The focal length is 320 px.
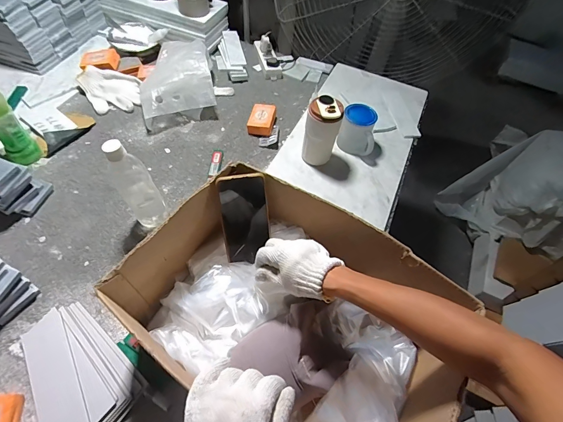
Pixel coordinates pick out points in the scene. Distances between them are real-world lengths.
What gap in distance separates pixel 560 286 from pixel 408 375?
2.950ft

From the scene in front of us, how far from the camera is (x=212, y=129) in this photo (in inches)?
33.35

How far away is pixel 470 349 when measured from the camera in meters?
0.31

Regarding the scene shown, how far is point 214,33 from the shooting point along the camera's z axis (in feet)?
3.40

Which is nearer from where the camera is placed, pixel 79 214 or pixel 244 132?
pixel 79 214

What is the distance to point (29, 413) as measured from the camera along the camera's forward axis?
1.566ft

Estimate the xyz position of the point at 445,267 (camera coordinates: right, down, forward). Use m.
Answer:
(0.902, 0.314, 1.737)

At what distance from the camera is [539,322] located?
1103 millimetres

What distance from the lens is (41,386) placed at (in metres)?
0.49

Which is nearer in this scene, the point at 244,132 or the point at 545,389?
the point at 545,389

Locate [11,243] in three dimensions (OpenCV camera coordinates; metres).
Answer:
(-0.543, 0.066, 0.628)

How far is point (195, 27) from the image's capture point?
98.8 cm

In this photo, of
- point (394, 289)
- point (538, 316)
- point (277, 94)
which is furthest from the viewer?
point (538, 316)

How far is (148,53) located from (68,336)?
2.839 ft

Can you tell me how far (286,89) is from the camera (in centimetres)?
100.1

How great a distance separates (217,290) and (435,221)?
1.51 m

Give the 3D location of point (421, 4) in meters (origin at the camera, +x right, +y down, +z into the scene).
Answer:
(0.429, -0.634, 0.986)

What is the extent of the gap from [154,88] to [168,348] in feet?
2.14

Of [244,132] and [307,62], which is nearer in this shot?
[244,132]

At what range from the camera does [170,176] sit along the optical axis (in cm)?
75.8

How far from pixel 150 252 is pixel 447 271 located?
1704mm

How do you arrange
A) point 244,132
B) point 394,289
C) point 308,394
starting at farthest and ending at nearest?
1. point 244,132
2. point 308,394
3. point 394,289

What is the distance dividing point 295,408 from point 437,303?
29.0 centimetres
